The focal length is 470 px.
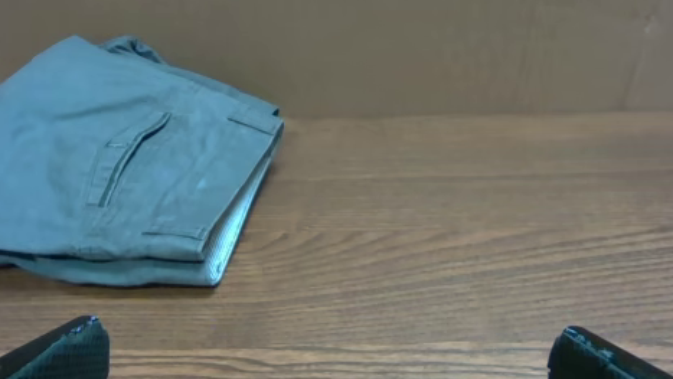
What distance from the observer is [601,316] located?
317 mm

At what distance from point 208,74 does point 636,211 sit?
1.590ft

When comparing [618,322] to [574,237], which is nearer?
[618,322]

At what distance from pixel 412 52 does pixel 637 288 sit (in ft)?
1.156

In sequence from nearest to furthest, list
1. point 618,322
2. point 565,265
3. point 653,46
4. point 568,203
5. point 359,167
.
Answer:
1. point 618,322
2. point 565,265
3. point 568,203
4. point 359,167
5. point 653,46

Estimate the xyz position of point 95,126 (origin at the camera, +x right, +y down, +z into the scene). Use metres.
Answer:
(-0.213, -0.056, 0.409)

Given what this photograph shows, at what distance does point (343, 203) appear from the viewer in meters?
0.440

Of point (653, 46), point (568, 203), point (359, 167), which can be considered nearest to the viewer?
point (568, 203)

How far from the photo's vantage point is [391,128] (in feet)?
1.892

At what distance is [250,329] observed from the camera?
312 mm

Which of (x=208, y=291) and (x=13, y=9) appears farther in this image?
(x=13, y=9)

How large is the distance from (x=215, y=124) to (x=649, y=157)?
457 mm

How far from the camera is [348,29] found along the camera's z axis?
54.9 centimetres

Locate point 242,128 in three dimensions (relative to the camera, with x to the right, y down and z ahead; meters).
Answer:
(-0.089, -0.057, 0.441)

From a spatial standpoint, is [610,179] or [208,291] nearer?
[208,291]

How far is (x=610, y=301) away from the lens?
327mm

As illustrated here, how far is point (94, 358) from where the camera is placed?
91 millimetres

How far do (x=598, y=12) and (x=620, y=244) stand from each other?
311 millimetres

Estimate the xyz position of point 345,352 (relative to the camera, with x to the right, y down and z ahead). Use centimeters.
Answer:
(0.5, 10.2, 29.5)

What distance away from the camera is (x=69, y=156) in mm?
380

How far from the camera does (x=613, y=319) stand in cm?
31.5

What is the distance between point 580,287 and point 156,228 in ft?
1.011

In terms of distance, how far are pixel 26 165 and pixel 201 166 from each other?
135 millimetres
